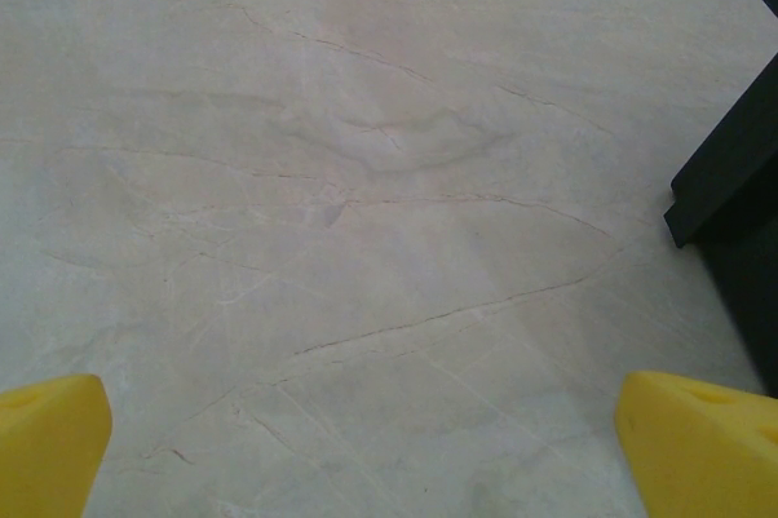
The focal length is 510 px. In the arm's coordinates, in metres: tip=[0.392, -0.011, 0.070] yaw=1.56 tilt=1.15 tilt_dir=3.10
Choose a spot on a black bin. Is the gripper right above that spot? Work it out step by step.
Black bin: at (733, 176)
Going straight down, the gripper lands at: (349, 468)
Gap right in the image ≈ 0.113 m
Gap up in the image ≈ 0.070 m
Image right, in the arm's axes = (cos(yaw), sin(yaw)) = (cos(1.56), sin(1.56)) = (0.011, 1.000)
Image up, in the arm's axes = (-sin(yaw), cos(yaw)) = (-1.000, 0.011)
Move = gap right × image right + gap up × image up = 0.113 × (0.011, 1.000) + 0.070 × (-1.000, 0.011) = (-0.069, 0.114) m
Goal = tip + move = (0.392, -0.011) + (-0.069, 0.114) = (0.323, 0.103) m
Length of the move = √((-0.069)² + 0.114²) = 0.133 m
Lined up (within 0.02 m)? 0.133 ≥ 0.02, so no
